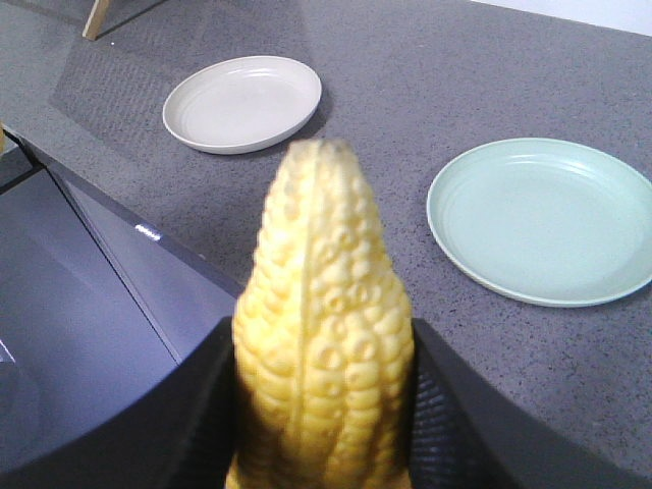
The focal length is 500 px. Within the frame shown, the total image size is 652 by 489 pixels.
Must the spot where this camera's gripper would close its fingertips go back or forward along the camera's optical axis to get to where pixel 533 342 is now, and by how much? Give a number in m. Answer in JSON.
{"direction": "forward", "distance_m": 0.281}

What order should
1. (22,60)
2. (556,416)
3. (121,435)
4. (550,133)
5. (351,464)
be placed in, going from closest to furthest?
(121,435) → (351,464) → (556,416) → (550,133) → (22,60)

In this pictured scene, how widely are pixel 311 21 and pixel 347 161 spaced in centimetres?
79.4

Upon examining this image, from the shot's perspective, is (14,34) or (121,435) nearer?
(121,435)

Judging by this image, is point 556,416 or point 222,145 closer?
point 556,416

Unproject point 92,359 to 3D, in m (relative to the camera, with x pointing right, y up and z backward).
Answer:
(-0.446, -0.249, -0.975)

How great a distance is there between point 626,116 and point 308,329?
1.920 feet

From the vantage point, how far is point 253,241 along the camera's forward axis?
553 mm

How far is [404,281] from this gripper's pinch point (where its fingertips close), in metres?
0.383

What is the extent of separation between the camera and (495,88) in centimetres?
62.7

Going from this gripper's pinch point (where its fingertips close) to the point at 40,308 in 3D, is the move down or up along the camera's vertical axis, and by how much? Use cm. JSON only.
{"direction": "down", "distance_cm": 10.7}

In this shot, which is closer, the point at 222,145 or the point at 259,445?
the point at 259,445

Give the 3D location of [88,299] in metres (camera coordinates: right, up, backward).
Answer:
(-0.437, -0.130, -0.936)

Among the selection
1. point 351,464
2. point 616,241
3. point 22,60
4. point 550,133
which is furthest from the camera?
point 22,60

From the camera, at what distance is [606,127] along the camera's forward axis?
551 mm

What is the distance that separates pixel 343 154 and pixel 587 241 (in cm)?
42.1

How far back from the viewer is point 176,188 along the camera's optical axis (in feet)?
1.937

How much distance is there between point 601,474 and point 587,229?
451 mm

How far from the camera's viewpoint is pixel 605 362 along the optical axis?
1.259 feet

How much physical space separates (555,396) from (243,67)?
1.845 feet

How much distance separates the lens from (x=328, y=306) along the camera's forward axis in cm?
9.2

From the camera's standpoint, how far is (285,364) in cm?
9.2

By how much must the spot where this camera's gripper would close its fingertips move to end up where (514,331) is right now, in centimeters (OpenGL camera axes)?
(15.0, -5.3, -28.8)

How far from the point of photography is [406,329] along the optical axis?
0.331ft

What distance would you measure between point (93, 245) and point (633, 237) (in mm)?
758

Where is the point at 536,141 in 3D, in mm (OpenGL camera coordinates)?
(213, 89, -519)

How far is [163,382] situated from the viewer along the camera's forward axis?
8.7 cm
